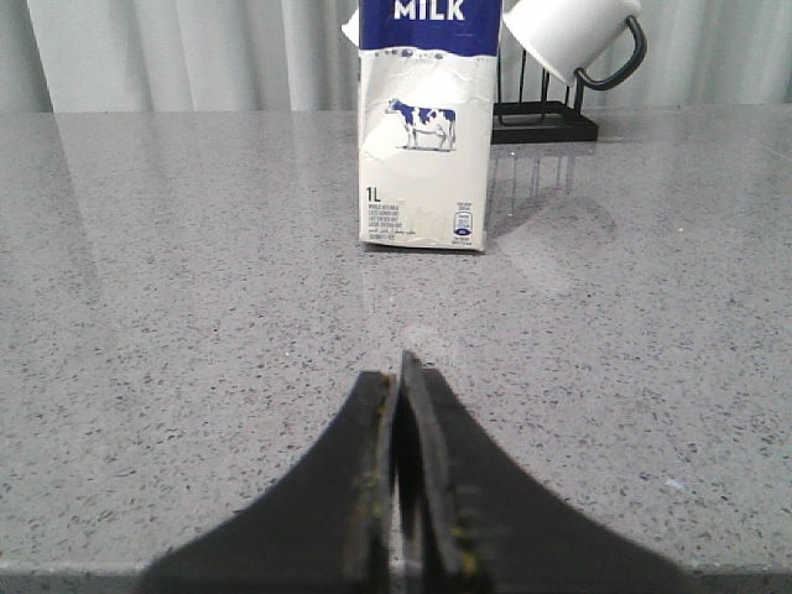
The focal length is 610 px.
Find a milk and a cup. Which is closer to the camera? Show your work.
Milk: pixel (427, 50), depth ≈ 31.3 cm
Cup: pixel (564, 34), depth ≈ 51.9 cm
Compare the depths: 31.3 < 51.9
Closer: milk
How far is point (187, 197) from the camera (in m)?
0.465
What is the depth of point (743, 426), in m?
0.221
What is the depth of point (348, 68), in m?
0.744
